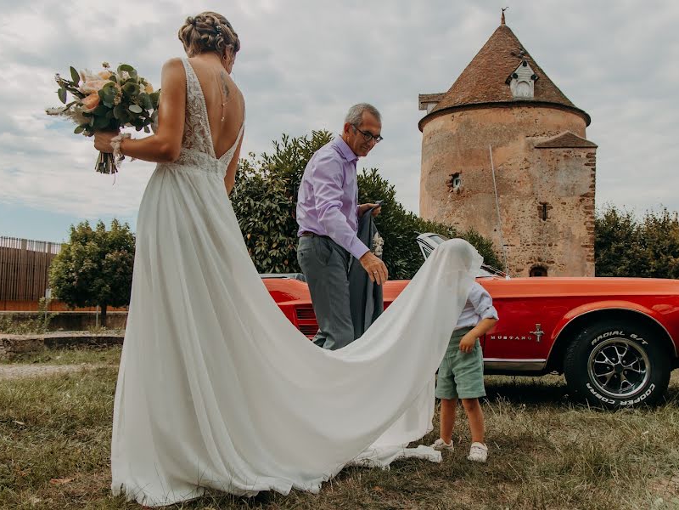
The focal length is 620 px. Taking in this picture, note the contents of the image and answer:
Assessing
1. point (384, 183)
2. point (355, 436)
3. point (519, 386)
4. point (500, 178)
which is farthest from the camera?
point (500, 178)

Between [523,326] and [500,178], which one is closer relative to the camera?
[523,326]

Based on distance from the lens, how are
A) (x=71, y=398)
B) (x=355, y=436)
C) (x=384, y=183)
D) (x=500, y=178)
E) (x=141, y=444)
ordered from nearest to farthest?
(x=141, y=444) < (x=355, y=436) < (x=71, y=398) < (x=384, y=183) < (x=500, y=178)

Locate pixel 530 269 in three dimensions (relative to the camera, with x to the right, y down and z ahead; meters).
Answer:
(9.37, 0.73, 30.32)

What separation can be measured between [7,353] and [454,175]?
2494 centimetres

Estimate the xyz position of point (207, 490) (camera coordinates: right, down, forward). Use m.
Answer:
(-0.62, 1.10, 2.87)

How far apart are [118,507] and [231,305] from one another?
103 cm

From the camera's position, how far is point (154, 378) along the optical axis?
9.32 feet

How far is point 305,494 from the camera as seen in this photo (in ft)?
9.75

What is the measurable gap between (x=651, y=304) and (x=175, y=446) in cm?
439

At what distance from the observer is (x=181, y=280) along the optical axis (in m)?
2.95

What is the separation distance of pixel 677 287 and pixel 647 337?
57 centimetres

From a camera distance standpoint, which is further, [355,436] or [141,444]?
[355,436]

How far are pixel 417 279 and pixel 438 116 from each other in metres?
29.3

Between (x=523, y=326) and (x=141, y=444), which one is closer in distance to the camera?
(x=141, y=444)

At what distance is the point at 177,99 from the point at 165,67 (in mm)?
181

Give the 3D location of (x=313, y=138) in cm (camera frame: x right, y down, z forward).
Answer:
(-51, -227, 1207)

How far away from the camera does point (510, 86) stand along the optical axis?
30431mm

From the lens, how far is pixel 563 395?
6333 millimetres

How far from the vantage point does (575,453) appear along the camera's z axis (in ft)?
11.7

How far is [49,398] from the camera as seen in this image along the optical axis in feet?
16.8

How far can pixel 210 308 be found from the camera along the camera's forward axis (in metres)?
3.00

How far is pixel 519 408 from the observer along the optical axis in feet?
17.4
